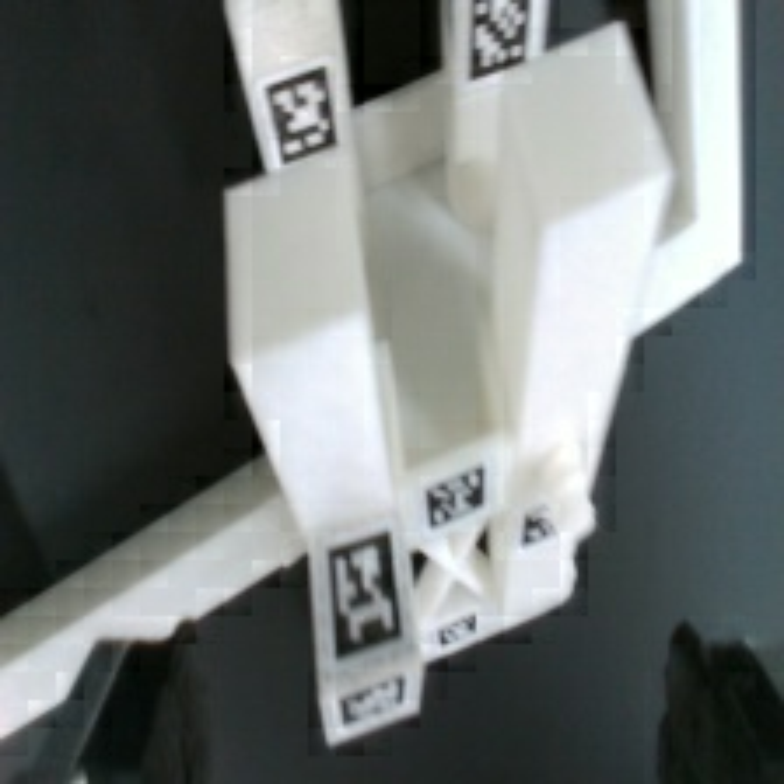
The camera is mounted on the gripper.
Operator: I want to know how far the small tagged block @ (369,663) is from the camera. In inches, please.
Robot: About 6.6 inches from the camera.
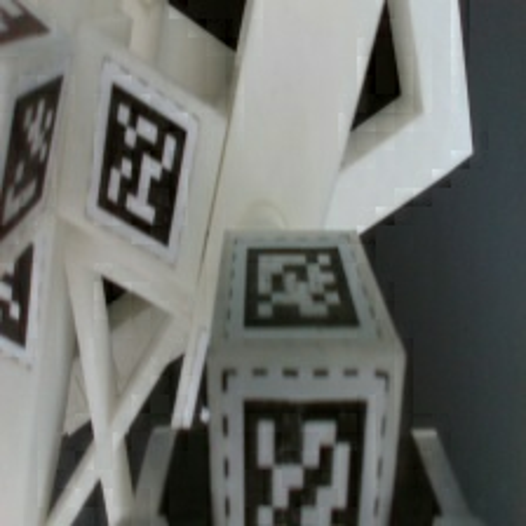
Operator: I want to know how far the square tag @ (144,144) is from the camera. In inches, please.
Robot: About 4.0 inches from the camera.
